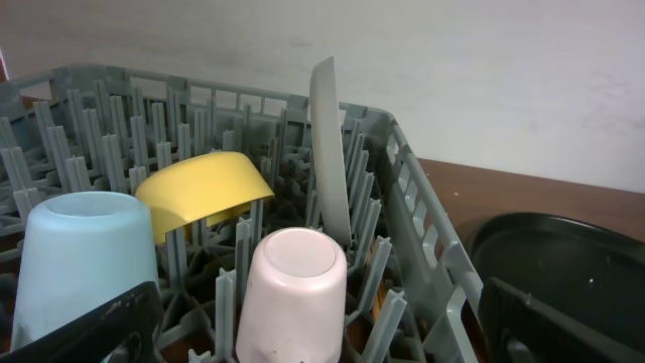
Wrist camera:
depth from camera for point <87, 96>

47 cm

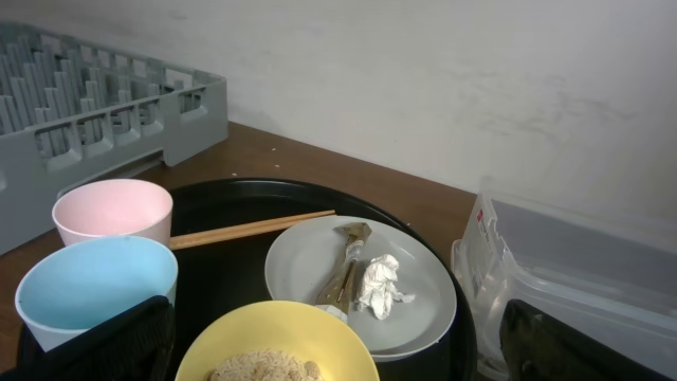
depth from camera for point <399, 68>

56 cm

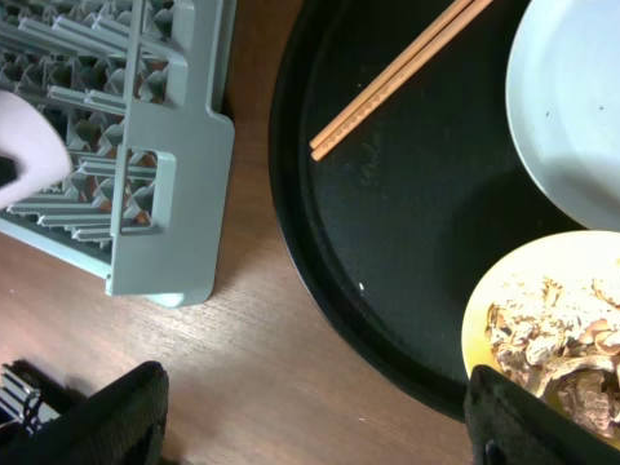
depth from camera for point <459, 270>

27 cm

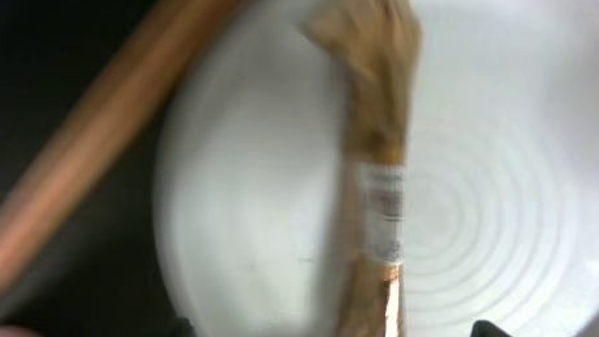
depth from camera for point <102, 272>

19 cm

